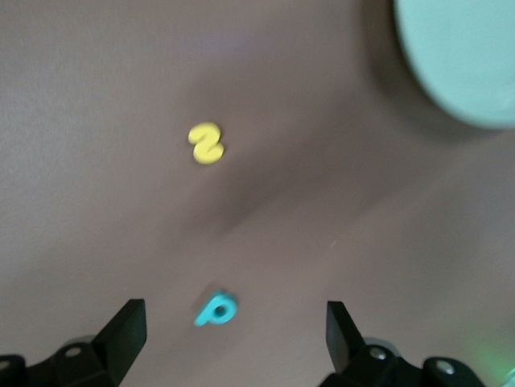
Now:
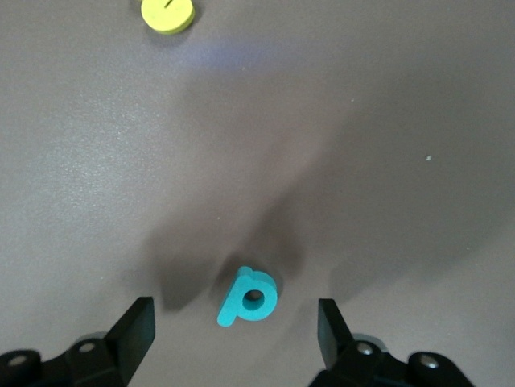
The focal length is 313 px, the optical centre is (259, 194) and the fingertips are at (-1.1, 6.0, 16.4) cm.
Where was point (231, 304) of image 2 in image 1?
[205, 313]
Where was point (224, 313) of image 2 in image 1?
[200, 318]
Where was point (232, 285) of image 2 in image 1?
[209, 302]
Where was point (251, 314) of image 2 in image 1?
[217, 319]
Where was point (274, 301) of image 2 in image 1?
[233, 312]
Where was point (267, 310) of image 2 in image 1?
[228, 317]
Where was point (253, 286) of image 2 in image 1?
[220, 304]
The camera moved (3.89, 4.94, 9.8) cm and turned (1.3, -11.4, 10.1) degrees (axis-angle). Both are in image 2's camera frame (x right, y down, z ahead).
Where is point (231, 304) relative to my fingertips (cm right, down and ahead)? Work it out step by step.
Same point in image 1: (205, 313)
Lens distortion: small
Without the rotation = (205, 313) rotated by (-1.3, 11.4, -10.1) degrees = (290, 322)
Shift in x = 290 - 231 = 59 px
Pixels from centre = 290 - 259 = 31 px
Depth = (focal length · move right - pixels from centre · move ahead) / shift = (313 · 3.89 - 31 · 9.8) / 59 = (1217.57 - 303.8) / 59 = 913.77 / 59 = 15.5 cm
Right of the camera = (x - centre x) · depth / focal length = (231 - 259) · 15.5 / 313 = -1.4 cm
Down from the camera = (y - centre y) · depth / focal length = (304 - 194) · 15.5 / 313 = 5.4 cm
From the fingertips = (right, down, depth) - fingertips = (-1.4, 5.4, 15.5) - (-1.1, 6.0, 16.4) = (-0.3, -0.6, -0.9) cm
Is that point where the fingertips would close? yes
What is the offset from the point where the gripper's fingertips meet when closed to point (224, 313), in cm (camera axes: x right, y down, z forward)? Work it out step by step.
Same point in image 1: (200, 318)
Lens distortion: small
Without the rotation = (200, 318) rotated by (-1.3, 11.4, -10.1) degrees = (286, 328)
Shift in x = 286 - 224 = 62 px
Pixels from centre = 286 - 259 = 27 px
Depth = (focal length · move right - pixels from centre · move ahead) / shift = (313 · 3.89 - 27 · 9.8) / 62 = (1217.57 - 264.6) / 62 = 952.97 / 62 = 15.4 cm
Right of the camera = (x - centre x) · depth / focal length = (224 - 259) · 15.4 / 313 = -1.7 cm
Down from the camera = (y - centre y) · depth / focal length = (313 - 194) · 15.4 / 313 = 5.9 cm
From the fingertips = (right, down, depth) - fingertips = (-1.7, 5.9, 15.4) - (-1.1, 6.0, 16.4) = (-0.6, -0.1, -1.0) cm
Is that point where the fingertips would close? yes
